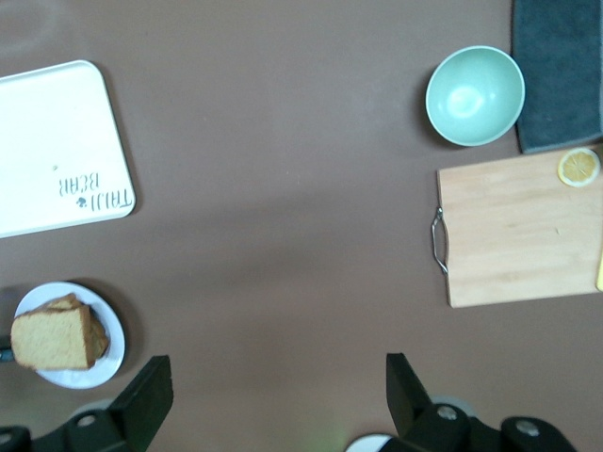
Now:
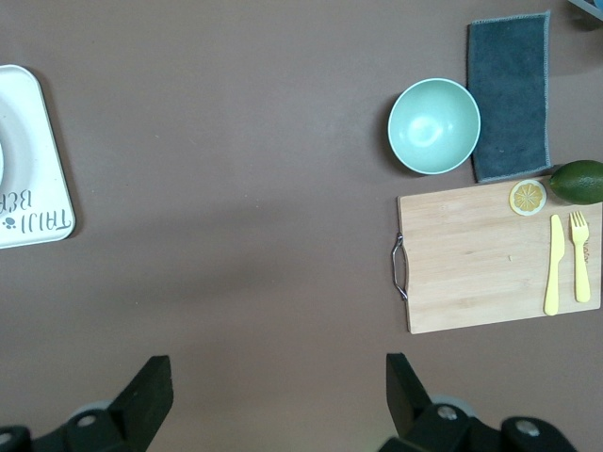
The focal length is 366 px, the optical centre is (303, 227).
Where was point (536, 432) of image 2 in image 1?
on the gripper
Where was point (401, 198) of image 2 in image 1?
[441, 171]
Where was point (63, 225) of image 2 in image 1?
[125, 203]
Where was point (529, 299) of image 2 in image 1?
[579, 274]
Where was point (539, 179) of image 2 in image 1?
[592, 147]
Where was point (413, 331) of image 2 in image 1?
[453, 305]
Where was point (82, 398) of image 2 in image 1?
[146, 359]
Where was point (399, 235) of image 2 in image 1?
[439, 209]
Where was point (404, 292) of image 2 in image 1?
[444, 265]
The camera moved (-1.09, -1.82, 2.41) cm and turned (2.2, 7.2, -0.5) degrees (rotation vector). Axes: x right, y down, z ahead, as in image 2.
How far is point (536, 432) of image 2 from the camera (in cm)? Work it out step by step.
In image 1: it moves with the camera, so can't triangulate
Depth by eye ≈ 9.1 cm
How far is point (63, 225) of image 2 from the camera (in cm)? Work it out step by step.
In image 1: (125, 203)
Lens distortion: small
Without the rotation = (125, 203) rotated by (-2.2, -7.2, 0.5) degrees = (65, 214)
Shift in y = 214 − 225 = -11 px
Pixels from centre = 214 − 227 = -13 px
Depth = (focal length × move down − pixels from centre × move ahead) / shift = (366 × (-1.82) − (-13) × 2.41) / (-11) = (-666.12 − (-31.33)) / (-11) = -634.79 / (-11) = 57.7 cm
